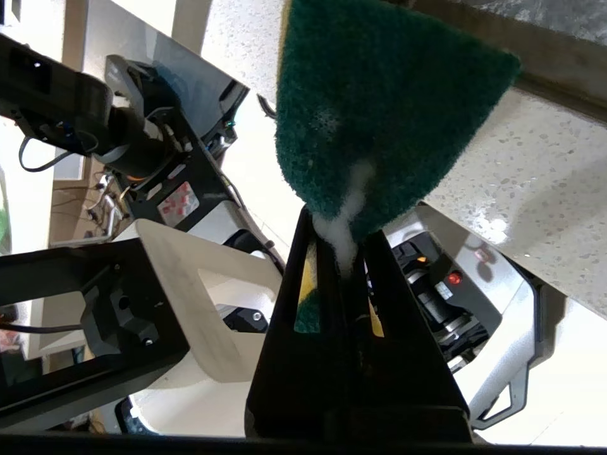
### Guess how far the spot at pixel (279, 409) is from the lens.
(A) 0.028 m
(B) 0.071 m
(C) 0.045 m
(B) 0.071 m

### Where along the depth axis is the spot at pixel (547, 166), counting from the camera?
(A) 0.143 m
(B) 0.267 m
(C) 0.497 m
(B) 0.267 m

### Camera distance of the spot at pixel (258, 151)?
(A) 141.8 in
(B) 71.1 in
(B) 71.1 in

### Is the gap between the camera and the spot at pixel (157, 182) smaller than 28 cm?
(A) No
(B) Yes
(A) No

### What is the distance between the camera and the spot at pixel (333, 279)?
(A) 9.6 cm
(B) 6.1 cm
(A) 9.6 cm

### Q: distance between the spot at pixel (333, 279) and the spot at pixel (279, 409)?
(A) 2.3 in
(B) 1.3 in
(B) 1.3 in

